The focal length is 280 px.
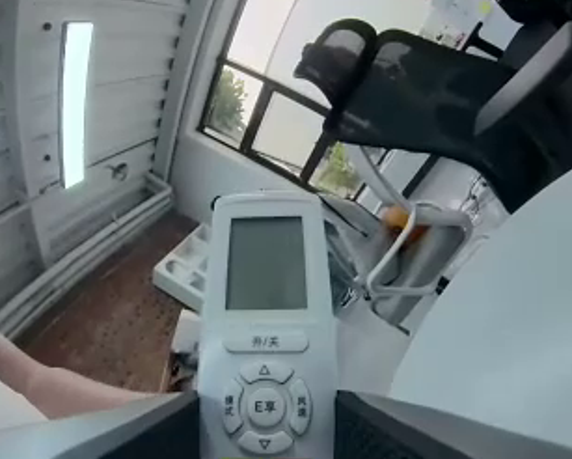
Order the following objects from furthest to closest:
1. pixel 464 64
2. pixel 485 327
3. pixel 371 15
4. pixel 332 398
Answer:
pixel 371 15, pixel 464 64, pixel 485 327, pixel 332 398

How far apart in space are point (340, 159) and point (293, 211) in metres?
3.330

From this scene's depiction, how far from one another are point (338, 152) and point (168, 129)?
2.065m

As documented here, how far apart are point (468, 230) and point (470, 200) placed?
0.896 m

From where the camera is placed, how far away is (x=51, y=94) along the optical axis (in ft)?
5.295

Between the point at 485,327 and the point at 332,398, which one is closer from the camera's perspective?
the point at 332,398

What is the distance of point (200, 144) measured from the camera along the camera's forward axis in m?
3.301

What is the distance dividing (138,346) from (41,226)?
133.1 centimetres

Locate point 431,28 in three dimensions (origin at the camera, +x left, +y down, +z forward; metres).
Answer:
(-1.409, -1.962, 2.301)

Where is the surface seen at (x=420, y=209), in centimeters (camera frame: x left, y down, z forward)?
(-45.6, -7.2, 91.3)

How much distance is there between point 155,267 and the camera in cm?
266.3

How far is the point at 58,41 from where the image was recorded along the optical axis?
4.723ft

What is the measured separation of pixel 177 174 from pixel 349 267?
316.0cm

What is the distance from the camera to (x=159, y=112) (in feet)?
10.182

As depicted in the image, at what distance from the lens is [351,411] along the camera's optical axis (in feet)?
0.249

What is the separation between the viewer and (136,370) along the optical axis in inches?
80.95

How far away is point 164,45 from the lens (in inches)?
99.35

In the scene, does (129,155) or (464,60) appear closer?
(464,60)

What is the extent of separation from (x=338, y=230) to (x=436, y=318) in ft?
2.319

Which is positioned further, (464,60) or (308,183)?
(308,183)

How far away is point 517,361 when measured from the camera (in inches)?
7.69

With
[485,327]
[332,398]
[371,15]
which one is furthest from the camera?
[371,15]

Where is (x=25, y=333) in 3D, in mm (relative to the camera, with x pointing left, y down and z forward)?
(2263, 850, 1770)
